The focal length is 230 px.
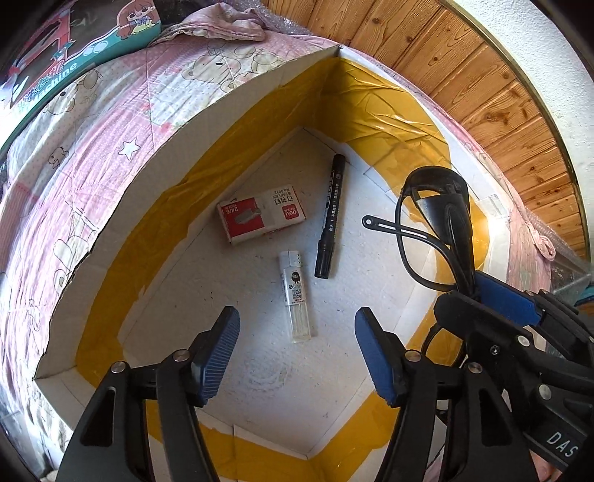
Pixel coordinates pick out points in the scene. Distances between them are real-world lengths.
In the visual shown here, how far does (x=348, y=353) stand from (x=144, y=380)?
18.6cm

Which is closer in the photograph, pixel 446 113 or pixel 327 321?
pixel 327 321

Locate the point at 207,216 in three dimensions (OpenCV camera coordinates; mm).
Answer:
(-75, -30, 182)

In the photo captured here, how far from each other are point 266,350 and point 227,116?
0.180 metres

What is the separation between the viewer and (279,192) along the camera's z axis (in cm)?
19.8

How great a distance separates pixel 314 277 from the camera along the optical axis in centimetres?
20.8

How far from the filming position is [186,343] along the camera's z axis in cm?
16.8

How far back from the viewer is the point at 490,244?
0.520 ft

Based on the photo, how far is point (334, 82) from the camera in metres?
0.161

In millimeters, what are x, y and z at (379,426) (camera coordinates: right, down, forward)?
(69, 147, 140)

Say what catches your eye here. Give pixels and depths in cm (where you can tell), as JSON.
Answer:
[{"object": "clear lighter", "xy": [295, 293]}, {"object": "black marker", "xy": [330, 223], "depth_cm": 21.4}, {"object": "staple box", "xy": [262, 219], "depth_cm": 19.0}]

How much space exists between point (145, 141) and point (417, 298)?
1.168ft

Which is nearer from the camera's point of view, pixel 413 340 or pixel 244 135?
pixel 244 135

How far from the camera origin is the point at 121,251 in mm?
95

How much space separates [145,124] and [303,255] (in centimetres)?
23.8

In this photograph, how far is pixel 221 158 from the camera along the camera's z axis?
0.138 meters

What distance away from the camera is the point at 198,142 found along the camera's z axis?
0.333 ft

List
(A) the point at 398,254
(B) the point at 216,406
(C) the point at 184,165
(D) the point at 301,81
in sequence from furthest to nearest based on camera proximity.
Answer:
(A) the point at 398,254 → (B) the point at 216,406 → (D) the point at 301,81 → (C) the point at 184,165
